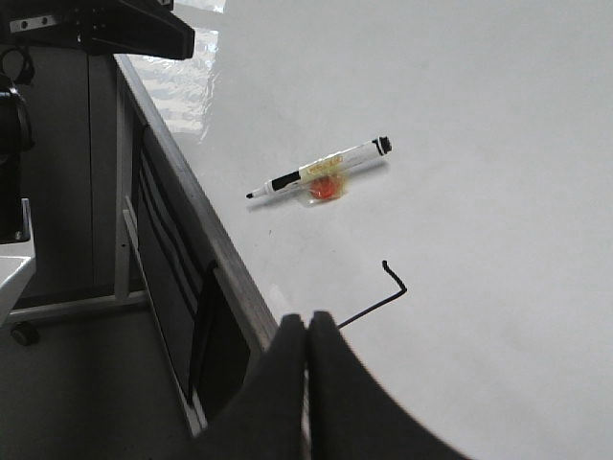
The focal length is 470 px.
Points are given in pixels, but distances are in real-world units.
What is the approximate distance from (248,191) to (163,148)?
16.0 centimetres

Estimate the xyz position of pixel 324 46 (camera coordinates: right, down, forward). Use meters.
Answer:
(0.016, -0.199, 0.541)

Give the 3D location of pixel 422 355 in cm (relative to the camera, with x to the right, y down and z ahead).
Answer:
(7.3, 8.8, 30.7)

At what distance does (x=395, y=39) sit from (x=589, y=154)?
23.4 centimetres

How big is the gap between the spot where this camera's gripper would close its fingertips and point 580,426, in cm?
21.0

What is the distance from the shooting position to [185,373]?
0.748 m

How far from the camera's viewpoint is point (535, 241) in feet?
1.041

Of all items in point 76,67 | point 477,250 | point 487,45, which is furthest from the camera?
point 76,67

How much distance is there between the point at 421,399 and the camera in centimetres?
29.2

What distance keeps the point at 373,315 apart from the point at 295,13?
0.440 m

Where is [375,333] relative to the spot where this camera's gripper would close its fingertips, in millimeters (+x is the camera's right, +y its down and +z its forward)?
(45, 47, 212)

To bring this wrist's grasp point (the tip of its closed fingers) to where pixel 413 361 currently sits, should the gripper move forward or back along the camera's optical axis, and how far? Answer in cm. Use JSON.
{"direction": "forward", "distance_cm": 19.0}

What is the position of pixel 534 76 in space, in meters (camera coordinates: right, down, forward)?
(0.189, -0.121, 0.397)

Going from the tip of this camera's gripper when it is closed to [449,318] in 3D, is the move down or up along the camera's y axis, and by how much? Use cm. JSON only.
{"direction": "down", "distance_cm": 3.4}

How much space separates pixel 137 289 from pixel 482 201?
1.249 meters

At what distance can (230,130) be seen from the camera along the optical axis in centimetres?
53.1

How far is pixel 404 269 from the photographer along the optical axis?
0.346m

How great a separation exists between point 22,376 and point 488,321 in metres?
1.282

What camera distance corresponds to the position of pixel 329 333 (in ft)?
0.336

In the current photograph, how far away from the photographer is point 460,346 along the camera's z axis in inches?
11.83

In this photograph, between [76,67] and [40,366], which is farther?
[40,366]

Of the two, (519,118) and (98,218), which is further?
(98,218)

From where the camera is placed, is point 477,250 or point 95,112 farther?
point 95,112

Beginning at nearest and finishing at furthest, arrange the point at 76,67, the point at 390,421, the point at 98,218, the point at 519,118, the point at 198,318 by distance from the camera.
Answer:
the point at 390,421
the point at 519,118
the point at 198,318
the point at 76,67
the point at 98,218

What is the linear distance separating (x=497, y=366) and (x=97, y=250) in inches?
46.84

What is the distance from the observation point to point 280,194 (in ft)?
1.428

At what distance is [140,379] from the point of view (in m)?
1.229
